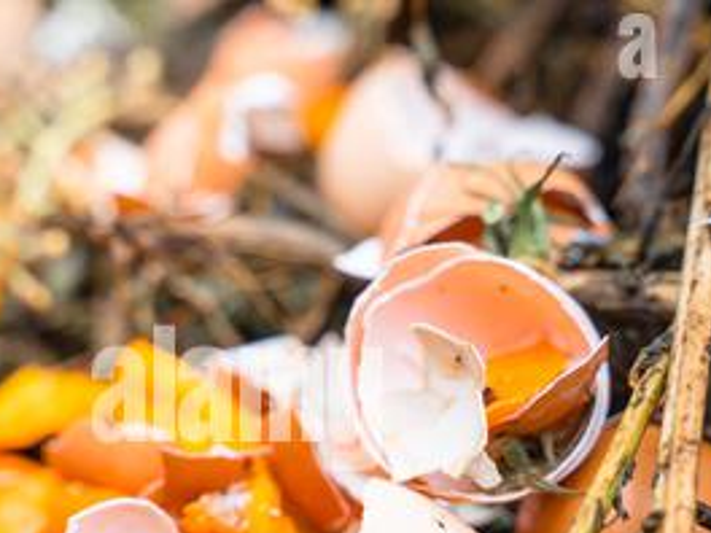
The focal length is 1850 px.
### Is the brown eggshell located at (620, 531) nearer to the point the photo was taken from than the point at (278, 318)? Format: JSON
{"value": true}

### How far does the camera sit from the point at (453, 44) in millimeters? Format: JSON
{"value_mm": 508}

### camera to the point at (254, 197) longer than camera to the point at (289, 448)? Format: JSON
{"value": true}

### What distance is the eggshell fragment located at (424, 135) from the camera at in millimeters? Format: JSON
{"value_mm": 425}

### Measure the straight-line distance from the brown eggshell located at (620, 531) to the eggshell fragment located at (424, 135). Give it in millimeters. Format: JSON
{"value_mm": 139}

